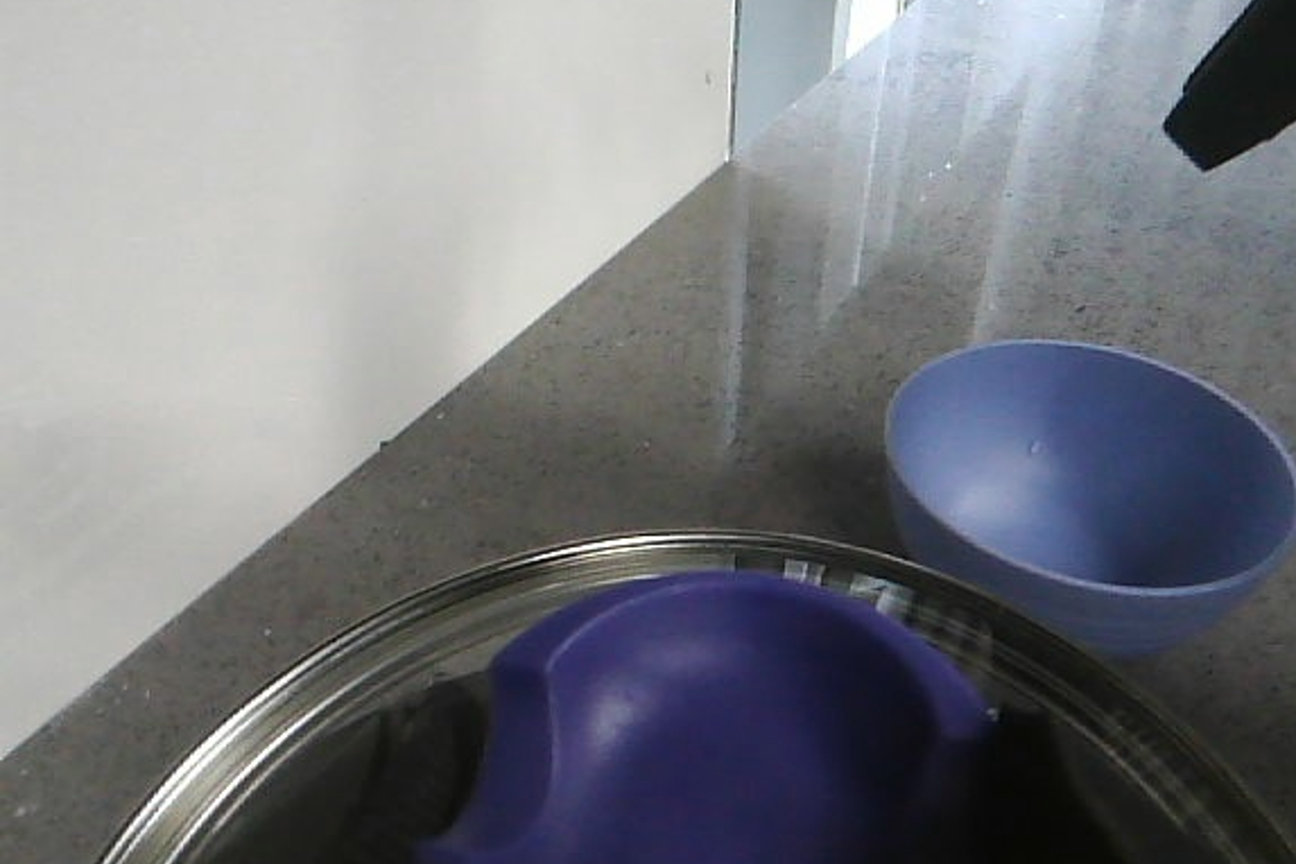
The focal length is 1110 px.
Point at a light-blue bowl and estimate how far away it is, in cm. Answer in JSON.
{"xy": [1082, 480], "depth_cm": 47.0}
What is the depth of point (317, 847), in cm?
8.1
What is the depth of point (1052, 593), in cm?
36.4
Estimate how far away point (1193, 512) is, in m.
0.443
